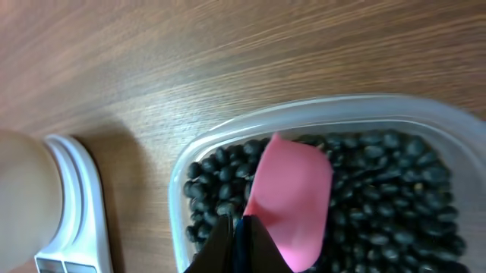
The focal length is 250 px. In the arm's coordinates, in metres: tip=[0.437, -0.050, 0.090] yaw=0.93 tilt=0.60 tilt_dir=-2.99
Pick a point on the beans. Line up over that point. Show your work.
Beans: pixel (380, 190)
Spot straight below the gripper: (299, 179)
Offset right in the picture ≈ 0.051 m
Offset up in the picture ≈ 0.005 m (as if seen from straight overhead; perspective puts the point's pixel below the landing spot)
Picture right, in the arm's axes = (cos(yaw), sin(yaw)) = (cos(0.93), sin(0.93)) = (0.598, 0.802)
Picture up, in the arm's axes = (-sin(yaw), cos(yaw)) = (-0.802, 0.598)
Move = offset right · picture right + offset up · picture up = 0.051 · (0.598, 0.802) + 0.005 · (-0.802, 0.598) = (0.026, 0.044) m
Goal = tip + move = (0.437, -0.050) + (0.026, 0.044) = (0.463, -0.006) m
Length of the move = √(0.026² + 0.044²) = 0.051 m
Lined up before moving (within 0.02 m)? 0.051 ≥ 0.02, so no
